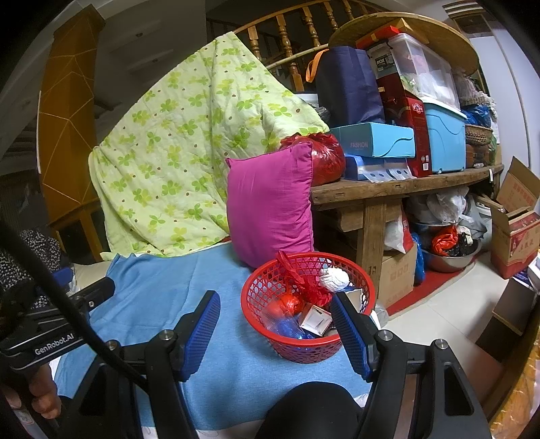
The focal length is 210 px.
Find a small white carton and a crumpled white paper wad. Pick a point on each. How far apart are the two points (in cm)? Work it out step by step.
Small white carton: at (316, 319), depth ≈ 34.8 cm
Crumpled white paper wad: at (334, 279), depth ≈ 36.6 cm
Gap in the image plane ≈ 7.9 cm
Depth gap = 36.6 - 34.8 = 1.8 cm
Total distance = √(gap in the image plane² + depth gap²) = √(7.9² + 1.8²) = 8.1 cm
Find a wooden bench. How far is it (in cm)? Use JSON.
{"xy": [405, 184], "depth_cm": 57.2}
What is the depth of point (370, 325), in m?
0.090
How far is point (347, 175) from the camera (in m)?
0.627
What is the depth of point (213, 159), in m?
1.090
